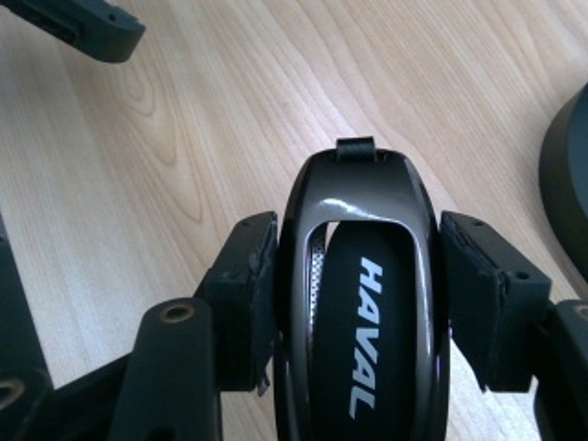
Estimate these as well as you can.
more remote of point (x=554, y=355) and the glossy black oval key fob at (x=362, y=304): the glossy black oval key fob at (x=362, y=304)
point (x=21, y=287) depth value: 23.6cm
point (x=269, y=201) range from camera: 22.6cm
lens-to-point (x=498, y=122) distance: 22.4cm
